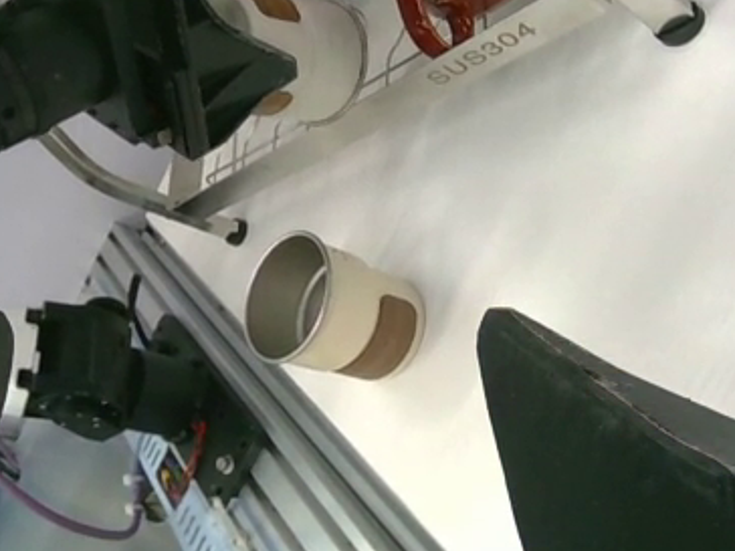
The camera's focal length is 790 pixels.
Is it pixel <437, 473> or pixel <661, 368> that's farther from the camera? Pixel <437, 473>.
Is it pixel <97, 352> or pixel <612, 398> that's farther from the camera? Pixel <97, 352>.
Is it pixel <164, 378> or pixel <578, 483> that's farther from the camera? Pixel <164, 378>.
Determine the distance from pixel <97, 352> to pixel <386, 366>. 208 millimeters.
